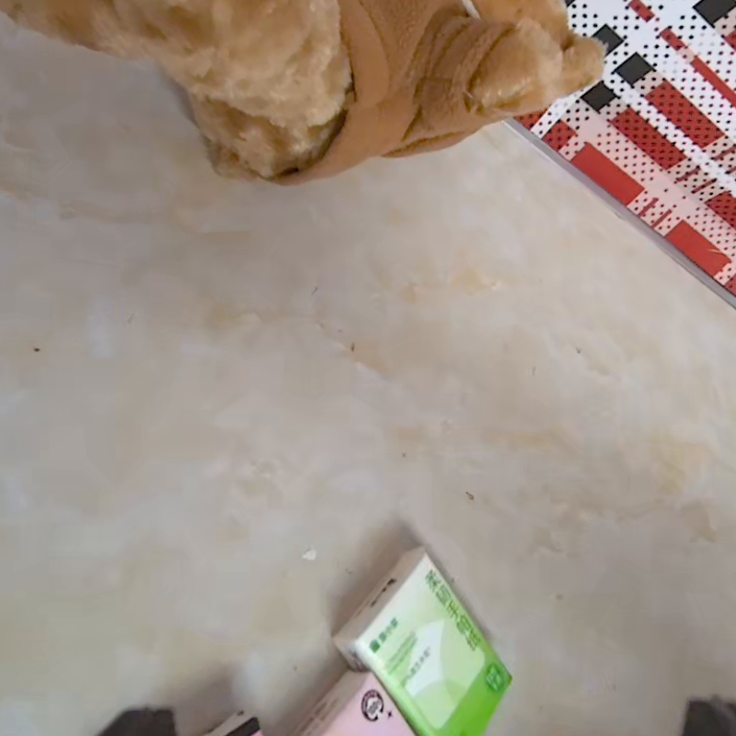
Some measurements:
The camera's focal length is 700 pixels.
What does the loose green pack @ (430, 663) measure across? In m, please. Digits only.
0.05
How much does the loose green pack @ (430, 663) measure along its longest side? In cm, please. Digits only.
8
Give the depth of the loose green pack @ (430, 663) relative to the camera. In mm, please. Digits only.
312
